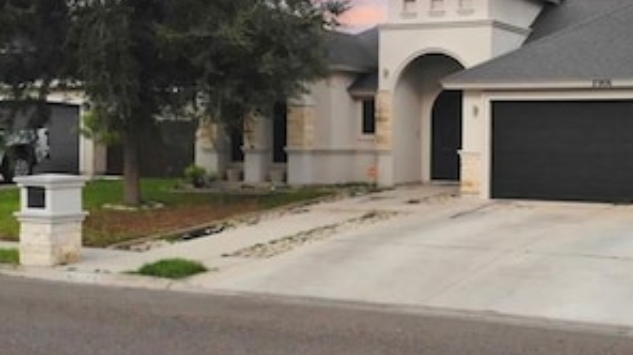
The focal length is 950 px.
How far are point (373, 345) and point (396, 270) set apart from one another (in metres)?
4.29

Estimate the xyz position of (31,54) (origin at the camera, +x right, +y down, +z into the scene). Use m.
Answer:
(-6.02, -2.64, 21.13)

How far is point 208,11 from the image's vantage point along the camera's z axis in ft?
64.1

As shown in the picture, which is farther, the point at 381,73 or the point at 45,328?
the point at 381,73

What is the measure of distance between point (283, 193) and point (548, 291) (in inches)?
556

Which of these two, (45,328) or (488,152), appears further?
(488,152)

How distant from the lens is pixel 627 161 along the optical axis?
2028cm

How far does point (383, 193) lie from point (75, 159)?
13.6 meters

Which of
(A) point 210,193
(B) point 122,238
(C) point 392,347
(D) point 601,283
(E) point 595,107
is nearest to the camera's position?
(C) point 392,347

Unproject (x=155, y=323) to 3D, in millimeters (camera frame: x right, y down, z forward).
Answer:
(-1586, 1456, 9874)

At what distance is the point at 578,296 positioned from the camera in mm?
10785

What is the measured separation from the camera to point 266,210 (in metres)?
20.7

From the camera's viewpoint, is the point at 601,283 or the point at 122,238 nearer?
the point at 601,283

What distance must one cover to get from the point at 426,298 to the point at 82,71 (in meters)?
11.2

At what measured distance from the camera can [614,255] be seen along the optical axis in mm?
13366

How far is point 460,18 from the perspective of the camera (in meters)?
25.3

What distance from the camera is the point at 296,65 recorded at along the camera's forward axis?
65.8 feet

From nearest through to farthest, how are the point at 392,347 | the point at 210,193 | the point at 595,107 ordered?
the point at 392,347 → the point at 595,107 → the point at 210,193

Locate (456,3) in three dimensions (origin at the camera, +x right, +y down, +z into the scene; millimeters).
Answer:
(3790, -4733, 25407)

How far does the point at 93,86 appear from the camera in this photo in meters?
19.8

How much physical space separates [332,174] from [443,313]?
57.5 ft

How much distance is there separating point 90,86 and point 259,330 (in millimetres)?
11564

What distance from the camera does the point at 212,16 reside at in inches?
765
